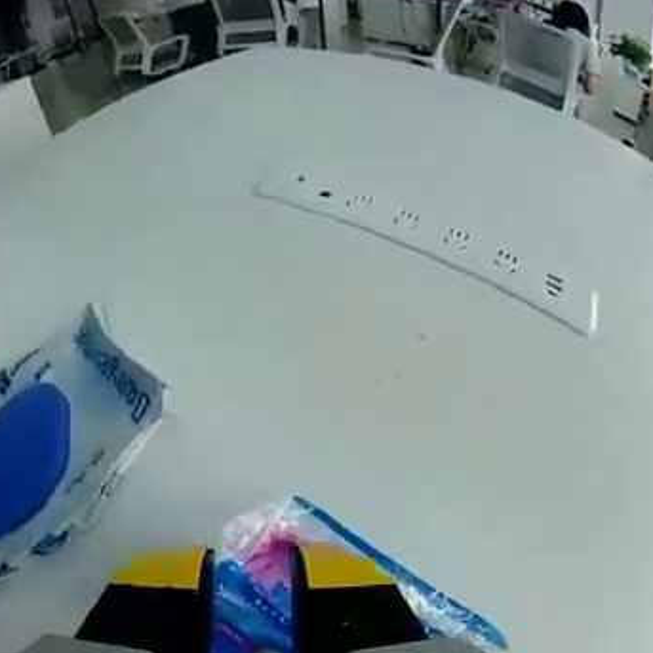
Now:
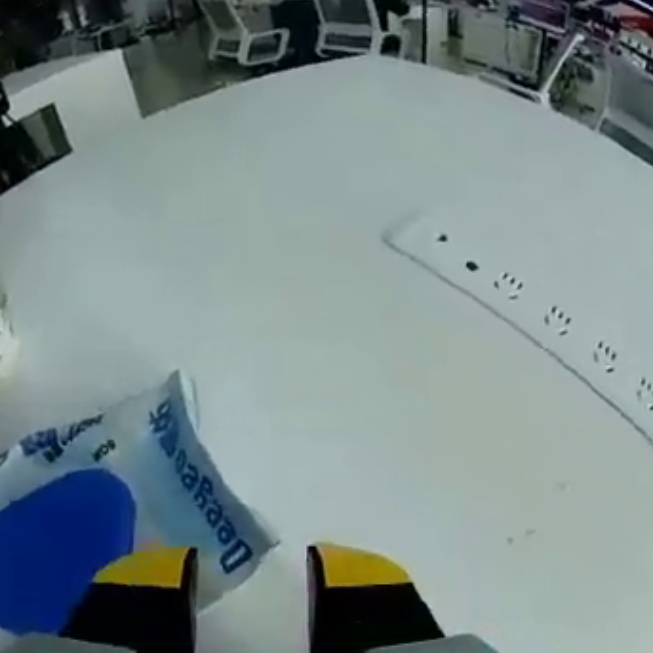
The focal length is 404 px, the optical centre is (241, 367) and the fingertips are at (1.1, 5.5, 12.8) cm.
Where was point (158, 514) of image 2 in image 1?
[86, 404]
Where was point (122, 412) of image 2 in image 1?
[54, 341]
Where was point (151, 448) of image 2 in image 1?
[76, 356]
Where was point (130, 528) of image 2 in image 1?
[67, 424]
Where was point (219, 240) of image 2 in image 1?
[121, 214]
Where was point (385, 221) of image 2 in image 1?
[257, 178]
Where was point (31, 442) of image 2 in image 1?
out of view
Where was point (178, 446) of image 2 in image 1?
[94, 347]
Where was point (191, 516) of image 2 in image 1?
[109, 396]
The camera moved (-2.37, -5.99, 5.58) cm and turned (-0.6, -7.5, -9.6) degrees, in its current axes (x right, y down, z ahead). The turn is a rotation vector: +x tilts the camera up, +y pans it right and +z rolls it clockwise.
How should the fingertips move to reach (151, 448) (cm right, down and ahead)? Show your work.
Match in image 1: (76, 356)
Lens distortion: small
Corrected for the turn = (76, 356) rotated by (0.6, 7.5, 9.6) degrees = (139, 330)
Disparity in y = 330 - 448 = -118 px
Pixels from centre = 330 - 367 = -37 px
Depth = (focal length * move down - pixels from centre * move ahead) / disparity = (404 * (-5.99) - (-37) * 5.58) / (-118) = (-2419.96 - (-206.46)) / (-118) = -2213.5 / (-118) = 18.8 cm
Right of the camera ~ -4.3 cm
Down from the camera ~ 3.9 cm
From the fingertips = (right, down, depth) - fingertips = (-4.3, 3.9, 18.8) - (1.1, 5.5, 12.8) = (-5.4, -1.6, 6.0) cm
Between the fingers? no
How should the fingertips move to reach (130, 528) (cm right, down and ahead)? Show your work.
Match in image 1: (67, 424)
Lens distortion: too large to triangulate
Depth by eye ~ 16.3 cm
Right of the camera ~ -4.9 cm
Down from the camera ~ 7.1 cm
From the fingertips = (right, down, depth) - fingertips = (-4.9, 7.1, 16.3) - (1.1, 5.5, 12.8) = (-6.0, 1.6, 3.5) cm
Between the fingers? no
